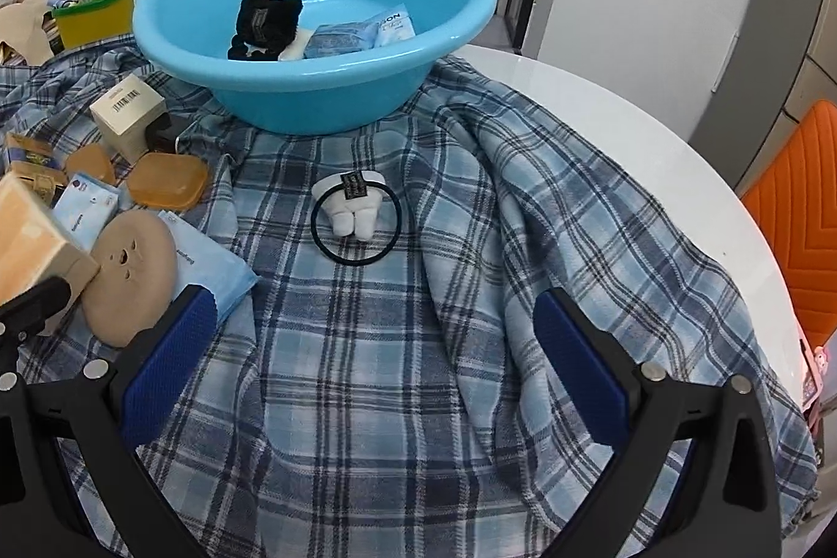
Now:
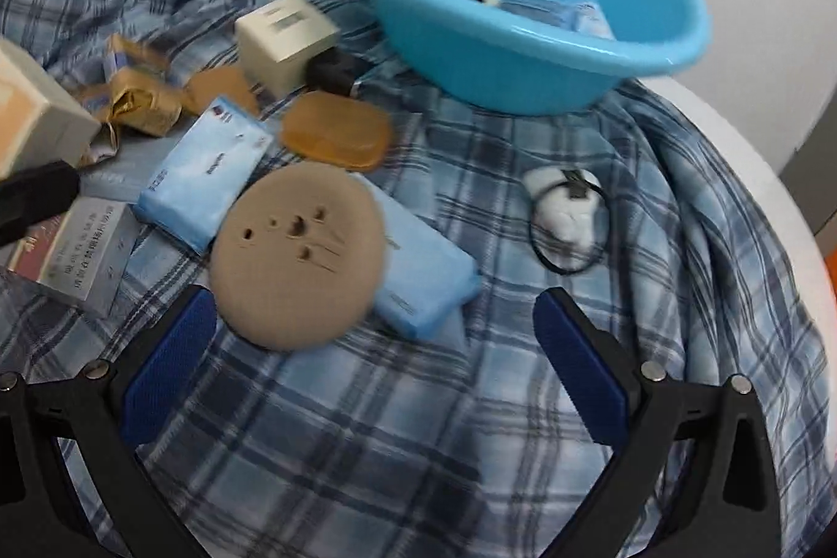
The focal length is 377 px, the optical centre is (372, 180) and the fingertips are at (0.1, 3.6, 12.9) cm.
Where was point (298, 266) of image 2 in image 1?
[124, 285]
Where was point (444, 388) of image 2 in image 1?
[237, 366]
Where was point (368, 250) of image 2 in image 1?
[160, 266]
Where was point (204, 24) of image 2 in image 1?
[73, 111]
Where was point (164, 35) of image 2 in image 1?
[46, 125]
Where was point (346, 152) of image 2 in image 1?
[170, 197]
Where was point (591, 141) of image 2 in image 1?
[388, 142]
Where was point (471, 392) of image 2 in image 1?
[255, 368]
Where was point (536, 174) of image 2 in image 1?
[320, 184]
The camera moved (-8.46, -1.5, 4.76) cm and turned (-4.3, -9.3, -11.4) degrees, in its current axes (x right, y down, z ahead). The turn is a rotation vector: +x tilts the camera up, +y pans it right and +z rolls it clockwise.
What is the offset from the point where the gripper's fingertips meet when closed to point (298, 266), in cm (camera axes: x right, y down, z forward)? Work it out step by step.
Match in image 1: (124, 285)
Lens distortion: too large to triangulate
Depth ≈ 14.2 cm
Right of the camera = (x − centre x) × depth ÷ focal length = (298 − 372) × 14.2 ÷ 377 = -2.8 cm
Down from the camera = (y − centre y) × depth ÷ focal length = (266 − 180) × 14.2 ÷ 377 = 3.2 cm
From the fingertips = (right, down, depth) − fingertips = (-2.8, 3.2, 14.2) − (0.1, 3.6, 12.9) = (-2.9, -0.4, 1.3) cm
Between the fingers? maybe
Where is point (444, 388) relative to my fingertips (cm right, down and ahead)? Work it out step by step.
Match in image 1: (237, 366)
Lens distortion: too large to triangulate
Depth ≈ 13.1 cm
Right of the camera ≈ 2.9 cm
Down from the camera ≈ 8.2 cm
From the fingertips = (right, down, depth) − fingertips = (2.9, 8.2, 13.1) − (0.1, 3.6, 12.9) = (2.8, 4.6, 0.2) cm
Between the fingers? no
